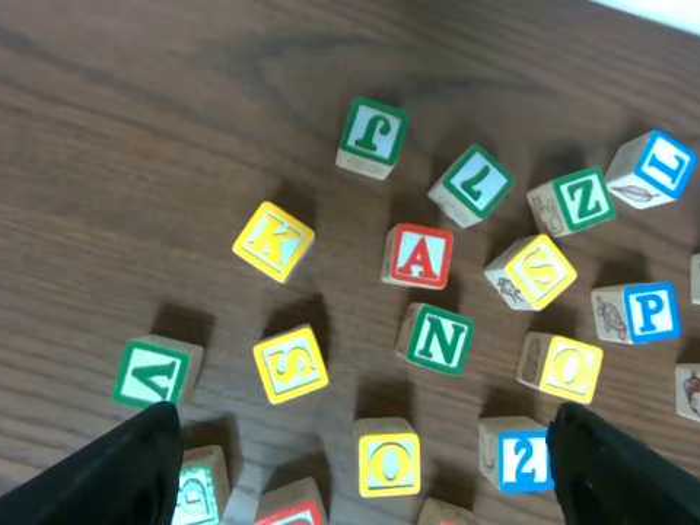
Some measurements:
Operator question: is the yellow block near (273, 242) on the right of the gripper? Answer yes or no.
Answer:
no
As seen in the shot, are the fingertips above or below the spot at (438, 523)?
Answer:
above
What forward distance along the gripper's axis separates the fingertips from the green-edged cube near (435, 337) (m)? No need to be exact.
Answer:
0.13 m
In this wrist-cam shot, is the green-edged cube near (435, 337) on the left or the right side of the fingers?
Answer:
right
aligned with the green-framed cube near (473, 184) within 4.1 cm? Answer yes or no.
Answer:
no
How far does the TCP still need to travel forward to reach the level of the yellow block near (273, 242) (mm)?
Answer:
141 mm
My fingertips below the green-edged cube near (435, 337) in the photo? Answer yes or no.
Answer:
yes
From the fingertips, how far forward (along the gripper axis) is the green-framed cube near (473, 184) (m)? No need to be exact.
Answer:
0.17 m
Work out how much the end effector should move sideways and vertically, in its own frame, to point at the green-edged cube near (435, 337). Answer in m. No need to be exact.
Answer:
right 0.04 m / down 0.07 m
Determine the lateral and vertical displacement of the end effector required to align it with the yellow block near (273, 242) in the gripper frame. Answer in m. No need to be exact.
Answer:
left 0.04 m / down 0.02 m
